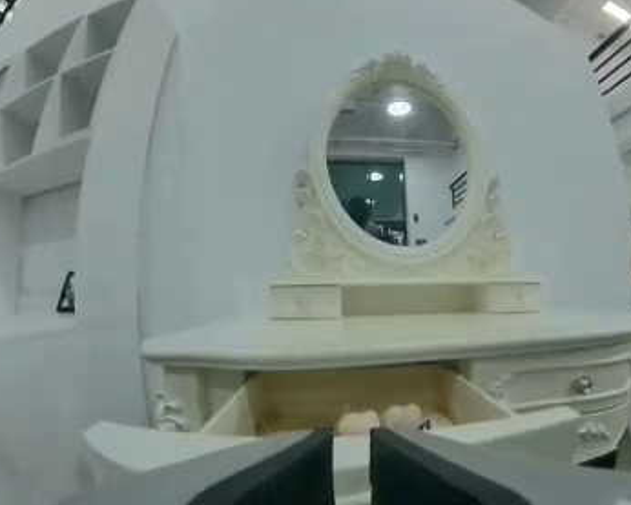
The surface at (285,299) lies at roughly 0.643m from the camera.
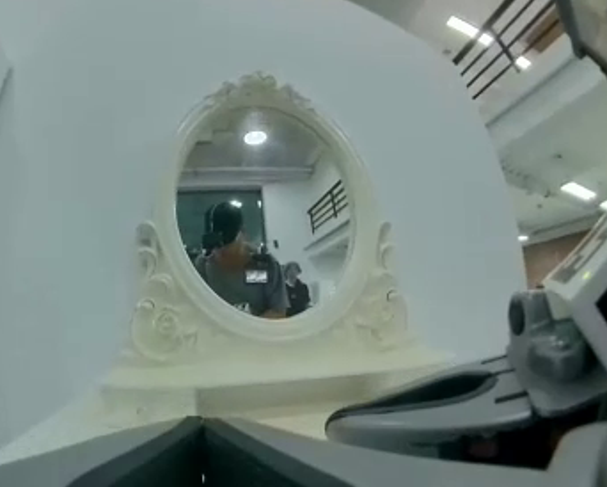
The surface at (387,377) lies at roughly 0.520m from the camera.
